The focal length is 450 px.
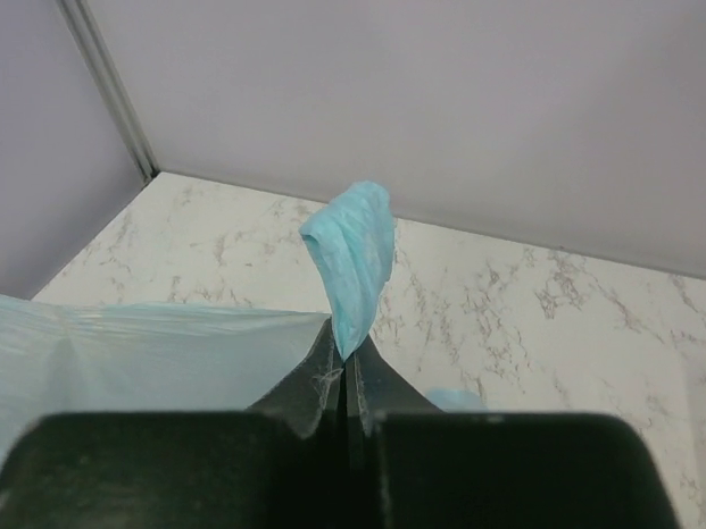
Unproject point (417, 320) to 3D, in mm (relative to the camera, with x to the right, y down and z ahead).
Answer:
(89, 77, 612)

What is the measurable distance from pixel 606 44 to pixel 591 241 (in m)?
0.292

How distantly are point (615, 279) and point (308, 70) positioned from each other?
538 millimetres

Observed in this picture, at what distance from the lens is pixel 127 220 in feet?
2.557

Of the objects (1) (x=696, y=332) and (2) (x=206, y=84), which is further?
(2) (x=206, y=84)

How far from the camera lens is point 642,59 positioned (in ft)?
1.613

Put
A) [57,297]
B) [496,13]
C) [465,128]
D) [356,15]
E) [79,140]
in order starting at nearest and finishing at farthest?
[496,13] → [356,15] → [465,128] → [57,297] → [79,140]

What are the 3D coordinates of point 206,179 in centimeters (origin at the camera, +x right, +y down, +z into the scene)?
(-28.2, -16.3, 85.2)

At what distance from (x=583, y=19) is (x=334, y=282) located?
52.3 centimetres

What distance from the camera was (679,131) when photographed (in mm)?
530

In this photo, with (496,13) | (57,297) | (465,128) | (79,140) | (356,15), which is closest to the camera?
(496,13)

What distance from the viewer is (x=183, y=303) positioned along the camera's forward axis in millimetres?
648

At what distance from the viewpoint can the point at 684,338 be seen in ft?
1.886

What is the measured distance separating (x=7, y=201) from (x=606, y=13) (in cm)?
83.5

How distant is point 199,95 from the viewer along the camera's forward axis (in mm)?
731

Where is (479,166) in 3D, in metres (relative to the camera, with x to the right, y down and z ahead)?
(0.185, -0.144, 0.653)

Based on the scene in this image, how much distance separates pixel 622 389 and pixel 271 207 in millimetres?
591

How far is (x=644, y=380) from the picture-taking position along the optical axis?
538 mm

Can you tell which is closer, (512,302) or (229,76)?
(512,302)

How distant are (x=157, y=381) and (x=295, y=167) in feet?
1.349

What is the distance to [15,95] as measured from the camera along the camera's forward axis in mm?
641

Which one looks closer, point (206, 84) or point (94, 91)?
point (206, 84)

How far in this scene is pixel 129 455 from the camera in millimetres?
32
